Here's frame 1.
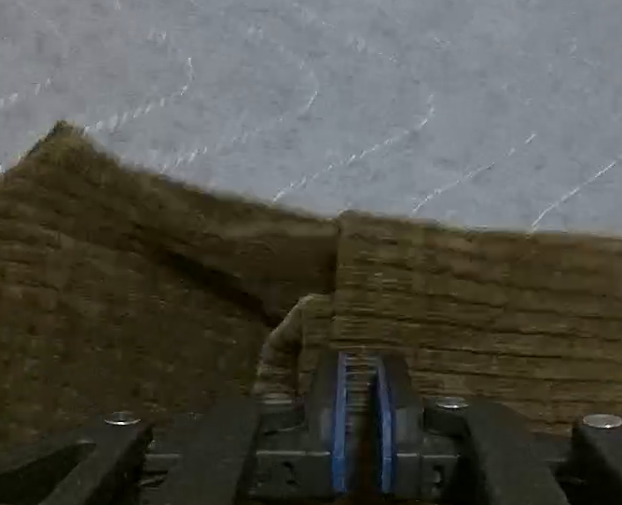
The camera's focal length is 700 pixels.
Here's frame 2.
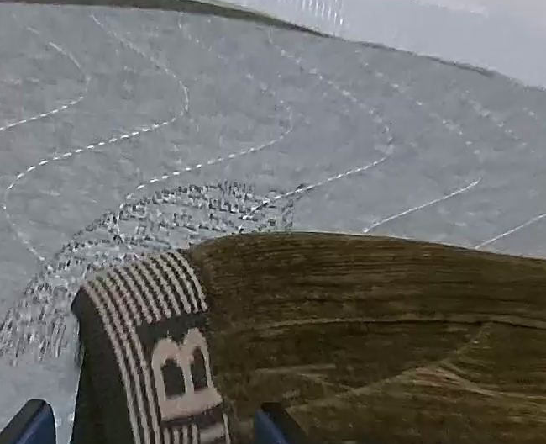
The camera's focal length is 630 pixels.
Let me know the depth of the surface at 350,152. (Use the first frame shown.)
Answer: 25.7 centimeters
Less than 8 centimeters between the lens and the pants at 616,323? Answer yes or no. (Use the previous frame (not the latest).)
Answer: No
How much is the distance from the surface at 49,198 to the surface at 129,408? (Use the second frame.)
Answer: 13.2 centimeters
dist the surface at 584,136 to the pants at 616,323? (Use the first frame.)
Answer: 15.8 centimeters
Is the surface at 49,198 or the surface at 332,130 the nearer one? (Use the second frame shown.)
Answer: The surface at 49,198
